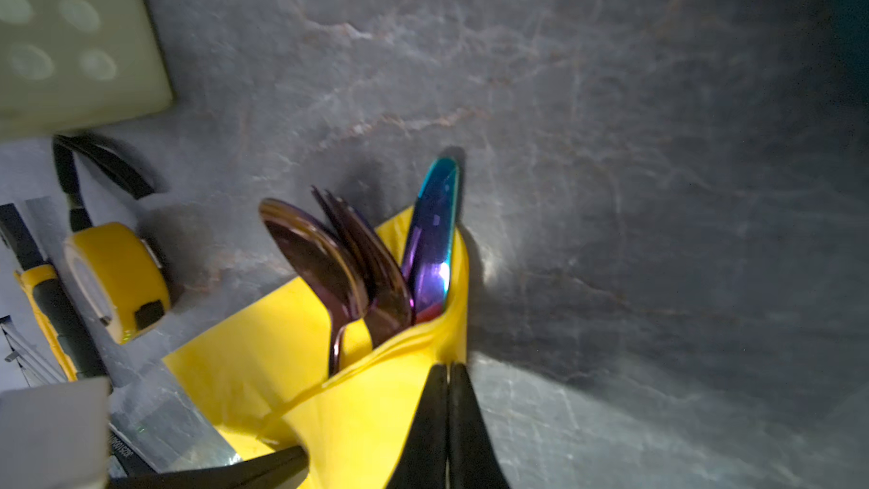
Question: Say whether the arm needs to shift left or right to align with the tape measure at (114, 263).
Answer: left

Question: Camera-to-tape measure at (114, 263) range? (in centimeters) Number only.
Answer: 16.0

